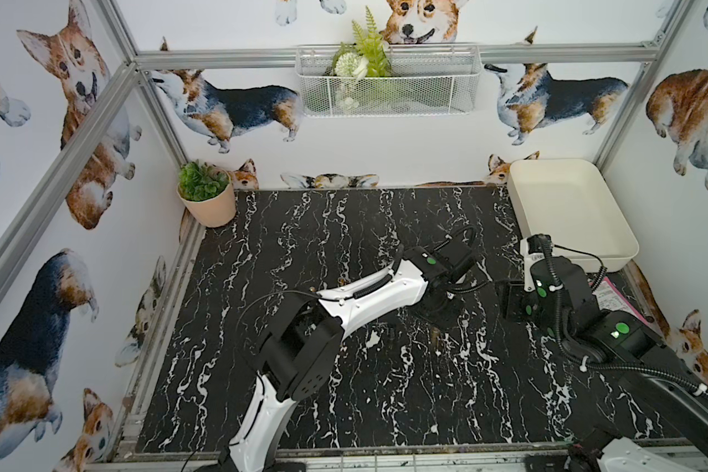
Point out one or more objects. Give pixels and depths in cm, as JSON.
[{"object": "fern and white flower", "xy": [366, 58], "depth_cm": 83.1}, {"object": "potted green plant", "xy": [205, 189], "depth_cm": 104.7}, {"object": "white wire basket", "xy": [442, 78], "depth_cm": 85.5}]
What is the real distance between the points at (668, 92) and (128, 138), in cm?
123.8
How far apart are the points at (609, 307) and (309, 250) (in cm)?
75.1
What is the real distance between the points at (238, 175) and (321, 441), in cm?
77.4
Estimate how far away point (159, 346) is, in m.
0.956
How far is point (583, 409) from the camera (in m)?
0.842
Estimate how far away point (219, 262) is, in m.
1.082
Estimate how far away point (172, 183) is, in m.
1.130
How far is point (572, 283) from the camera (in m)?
0.549
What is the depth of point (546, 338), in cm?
93.5
